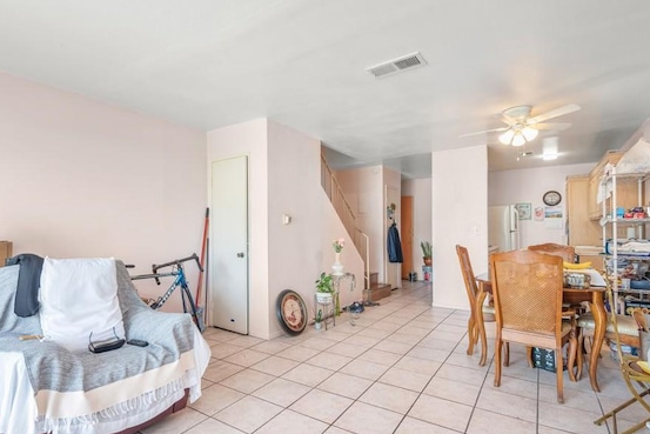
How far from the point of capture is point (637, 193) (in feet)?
14.5

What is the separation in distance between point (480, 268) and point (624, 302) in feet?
5.48

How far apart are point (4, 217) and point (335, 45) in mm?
2887

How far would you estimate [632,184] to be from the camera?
14.6ft

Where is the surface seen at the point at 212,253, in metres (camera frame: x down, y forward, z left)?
(0.47, 4.28, 1.45)

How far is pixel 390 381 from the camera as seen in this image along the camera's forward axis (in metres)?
2.84

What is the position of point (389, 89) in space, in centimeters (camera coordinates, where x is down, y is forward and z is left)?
(-117, 321, -59)

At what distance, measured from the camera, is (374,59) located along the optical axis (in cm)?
262

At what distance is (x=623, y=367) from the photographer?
1.95m

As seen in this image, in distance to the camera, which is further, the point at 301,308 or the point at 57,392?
the point at 301,308

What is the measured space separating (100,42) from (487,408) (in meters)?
3.68

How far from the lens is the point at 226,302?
4.15 meters

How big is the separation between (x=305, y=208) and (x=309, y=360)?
6.46ft

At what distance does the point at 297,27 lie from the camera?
217cm

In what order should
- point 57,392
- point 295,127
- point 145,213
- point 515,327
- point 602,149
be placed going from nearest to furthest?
point 57,392
point 515,327
point 145,213
point 295,127
point 602,149

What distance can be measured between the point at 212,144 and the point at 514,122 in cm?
358

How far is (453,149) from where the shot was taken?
5.56m

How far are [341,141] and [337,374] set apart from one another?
3.24 metres

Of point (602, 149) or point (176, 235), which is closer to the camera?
point (176, 235)

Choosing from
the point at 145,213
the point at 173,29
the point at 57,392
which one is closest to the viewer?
the point at 57,392

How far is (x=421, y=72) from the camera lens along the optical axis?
113 inches

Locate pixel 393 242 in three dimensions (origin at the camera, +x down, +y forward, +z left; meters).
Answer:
(0.53, 7.04, -1.37)

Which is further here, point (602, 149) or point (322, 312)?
point (602, 149)
